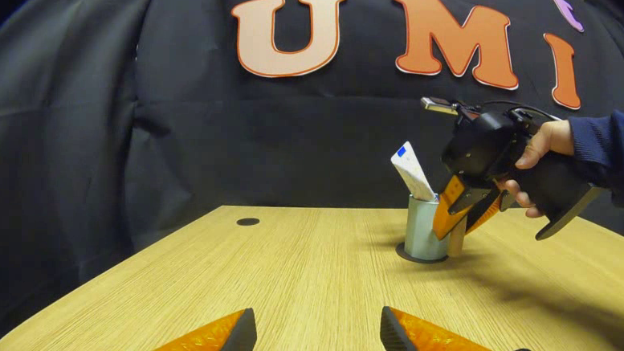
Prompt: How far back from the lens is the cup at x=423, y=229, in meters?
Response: ~0.402 m

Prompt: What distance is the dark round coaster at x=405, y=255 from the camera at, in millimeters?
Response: ~439 mm

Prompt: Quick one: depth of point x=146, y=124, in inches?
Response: ~23.1 in

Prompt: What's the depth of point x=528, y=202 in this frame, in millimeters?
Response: ~222 mm

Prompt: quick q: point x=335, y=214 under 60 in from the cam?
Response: yes

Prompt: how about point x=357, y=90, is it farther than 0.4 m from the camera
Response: yes

